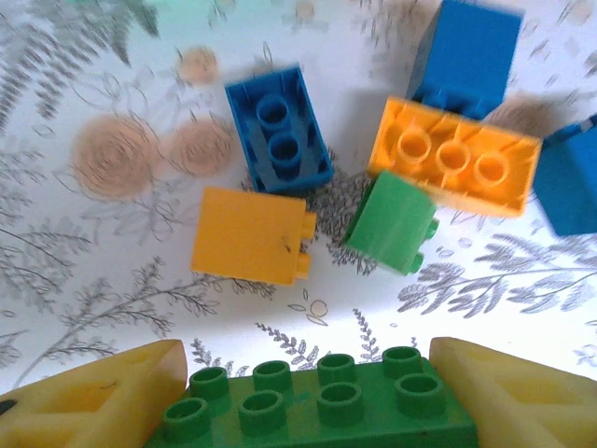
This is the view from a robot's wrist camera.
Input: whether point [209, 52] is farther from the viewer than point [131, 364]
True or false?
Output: True
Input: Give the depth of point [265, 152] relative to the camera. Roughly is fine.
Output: 156 mm
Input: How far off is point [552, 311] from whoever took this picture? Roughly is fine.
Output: 160 mm
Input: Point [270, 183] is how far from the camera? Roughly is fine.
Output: 154 mm
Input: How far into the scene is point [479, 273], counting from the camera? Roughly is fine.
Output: 162 mm
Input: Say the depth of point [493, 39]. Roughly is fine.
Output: 139 mm
